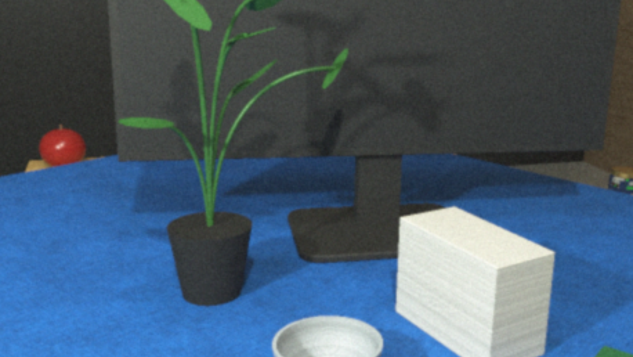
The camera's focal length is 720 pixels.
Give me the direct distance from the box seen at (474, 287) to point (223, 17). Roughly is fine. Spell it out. four hundred nineteen millimetres
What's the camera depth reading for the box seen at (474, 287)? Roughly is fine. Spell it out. six hundred one millimetres
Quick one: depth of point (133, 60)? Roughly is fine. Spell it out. eight hundred seventeen millimetres
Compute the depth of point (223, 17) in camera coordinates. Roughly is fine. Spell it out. eight hundred sixteen millimetres
